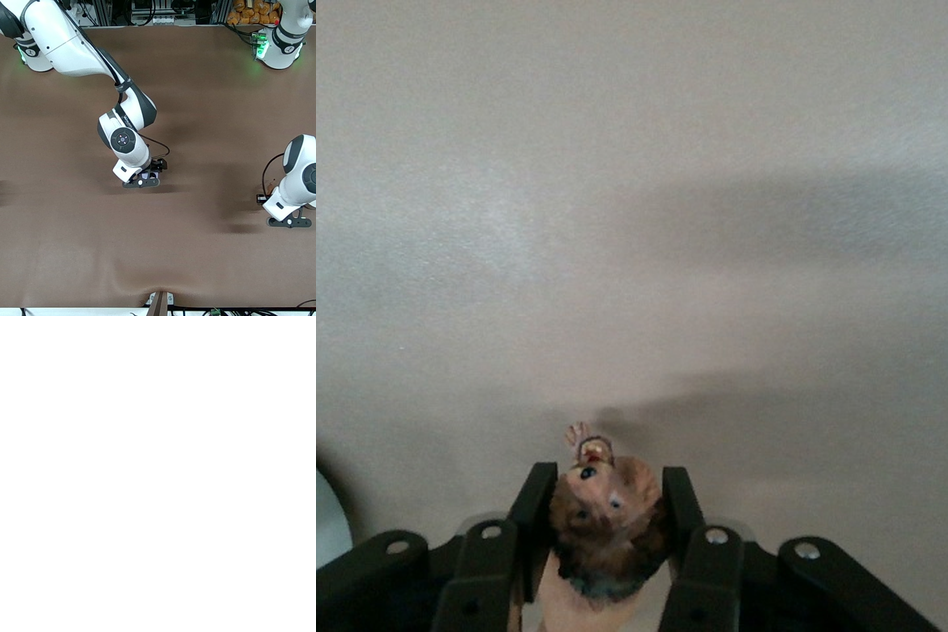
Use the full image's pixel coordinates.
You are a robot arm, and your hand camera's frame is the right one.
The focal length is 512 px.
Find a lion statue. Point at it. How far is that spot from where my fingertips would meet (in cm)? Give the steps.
Where the fingertips would meet: at (610, 514), depth ~ 16.4 cm
Lion statue: at (599, 508), depth ~ 12.5 cm
Ahead = object depth - fingertip depth = 12.5 - 16.4 = -3.9 cm
Right of the fingertips ~ 0.0 cm
Down from the fingertips ~ -1.6 cm
Distance = sqrt(ahead**2 + right**2 + down**2) = sqrt((-3.9)**2 + 0.0**2 + (-1.6)**2) = 4.2 cm
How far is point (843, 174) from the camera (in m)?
0.183
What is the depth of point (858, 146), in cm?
18.1
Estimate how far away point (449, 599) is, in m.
0.087
